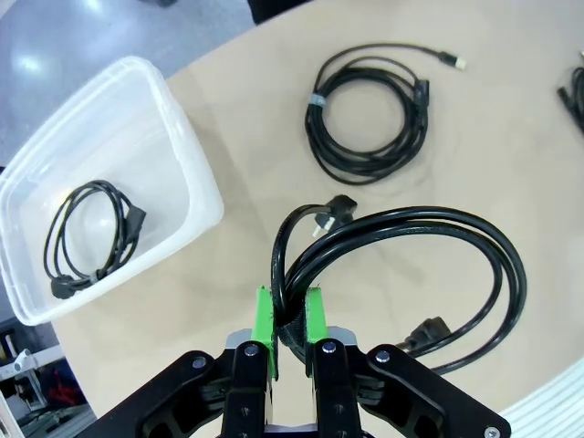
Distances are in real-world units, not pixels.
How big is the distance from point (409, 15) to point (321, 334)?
41.4 centimetres

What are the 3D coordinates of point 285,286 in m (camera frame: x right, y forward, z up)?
(-0.003, 0.151, -0.028)

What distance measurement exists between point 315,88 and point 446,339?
0.301m

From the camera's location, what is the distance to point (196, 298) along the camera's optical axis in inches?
15.61

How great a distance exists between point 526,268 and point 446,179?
15.1cm

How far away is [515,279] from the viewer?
0.153 meters

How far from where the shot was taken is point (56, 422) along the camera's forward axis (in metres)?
1.239

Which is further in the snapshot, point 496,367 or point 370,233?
point 496,367

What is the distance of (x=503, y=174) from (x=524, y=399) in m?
0.301

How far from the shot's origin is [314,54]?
37.0cm

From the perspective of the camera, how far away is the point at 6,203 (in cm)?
35.3

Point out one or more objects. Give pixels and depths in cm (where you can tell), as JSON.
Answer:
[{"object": "thick black cable", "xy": [415, 229]}, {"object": "container", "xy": [187, 160], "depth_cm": 27.8}]

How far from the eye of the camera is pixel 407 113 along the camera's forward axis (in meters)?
0.337

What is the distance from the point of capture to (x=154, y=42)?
1406 mm

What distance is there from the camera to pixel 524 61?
0.320 metres

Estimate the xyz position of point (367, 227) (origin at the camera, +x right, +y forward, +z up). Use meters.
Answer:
(0.033, 0.139, -0.001)

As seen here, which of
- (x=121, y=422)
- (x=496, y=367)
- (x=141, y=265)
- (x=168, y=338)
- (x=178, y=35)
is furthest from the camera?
(x=178, y=35)
